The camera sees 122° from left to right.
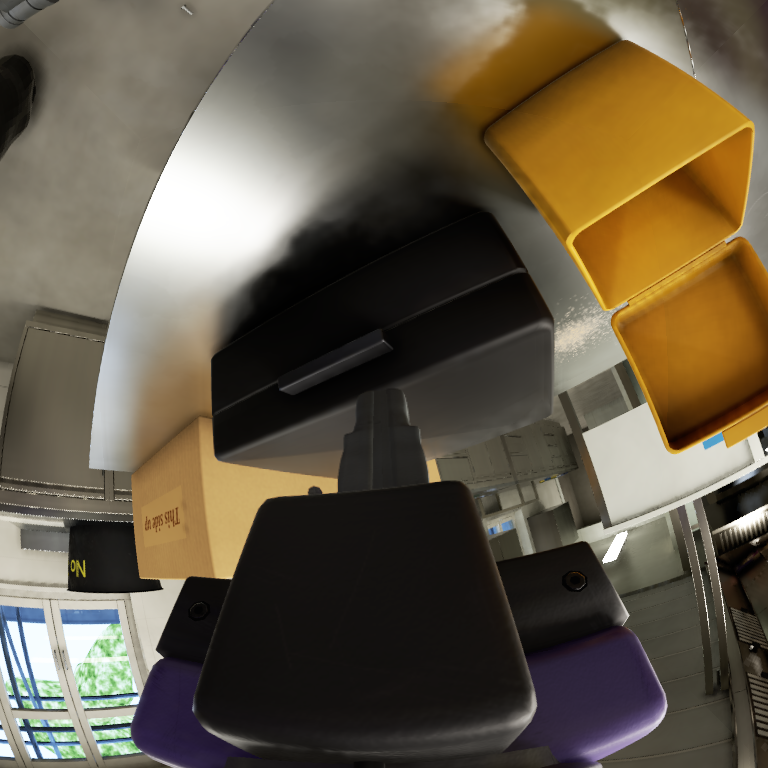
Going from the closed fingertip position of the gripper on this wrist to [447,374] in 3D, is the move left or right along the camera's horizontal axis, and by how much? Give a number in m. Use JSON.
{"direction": "right", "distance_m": 0.039}

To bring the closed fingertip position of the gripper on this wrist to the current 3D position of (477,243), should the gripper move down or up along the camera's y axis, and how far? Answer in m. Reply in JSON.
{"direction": "up", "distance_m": 0.101}

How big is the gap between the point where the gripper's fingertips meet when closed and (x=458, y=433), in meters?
0.206

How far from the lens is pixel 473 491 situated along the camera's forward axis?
2.809 m

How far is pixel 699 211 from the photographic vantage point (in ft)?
0.496

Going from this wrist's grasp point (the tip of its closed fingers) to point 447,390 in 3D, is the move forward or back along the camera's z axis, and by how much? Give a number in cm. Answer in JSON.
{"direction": "forward", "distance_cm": 7.0}

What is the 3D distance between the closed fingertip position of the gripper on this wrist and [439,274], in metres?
0.103

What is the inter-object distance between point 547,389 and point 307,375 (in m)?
0.206

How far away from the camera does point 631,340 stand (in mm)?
215

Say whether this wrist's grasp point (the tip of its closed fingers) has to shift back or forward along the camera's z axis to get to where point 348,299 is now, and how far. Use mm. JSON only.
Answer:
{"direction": "forward", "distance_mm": 80}

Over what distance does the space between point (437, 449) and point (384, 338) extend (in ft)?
0.742

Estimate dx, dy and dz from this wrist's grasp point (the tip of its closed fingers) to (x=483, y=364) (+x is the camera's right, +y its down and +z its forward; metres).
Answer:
(0.061, -0.022, 0.045)

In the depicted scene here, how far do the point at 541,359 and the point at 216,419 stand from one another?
253 mm

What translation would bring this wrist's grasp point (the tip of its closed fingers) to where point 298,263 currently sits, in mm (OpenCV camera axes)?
(-59, -94, 68)

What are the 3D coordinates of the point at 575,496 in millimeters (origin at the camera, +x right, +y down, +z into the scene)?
(4486, 2635, 7378)

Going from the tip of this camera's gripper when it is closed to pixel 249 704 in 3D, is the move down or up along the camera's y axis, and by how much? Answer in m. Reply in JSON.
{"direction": "down", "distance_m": 0.017}

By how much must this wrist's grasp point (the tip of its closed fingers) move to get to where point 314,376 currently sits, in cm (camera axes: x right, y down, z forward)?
(-4.3, -1.5, 5.7)

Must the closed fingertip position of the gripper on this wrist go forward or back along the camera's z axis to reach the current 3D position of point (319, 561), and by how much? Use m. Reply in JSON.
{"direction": "back", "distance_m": 0.131}

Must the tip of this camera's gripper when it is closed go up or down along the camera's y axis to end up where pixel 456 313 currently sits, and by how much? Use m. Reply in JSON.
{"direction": "up", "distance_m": 0.052}

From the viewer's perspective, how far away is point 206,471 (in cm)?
38.4
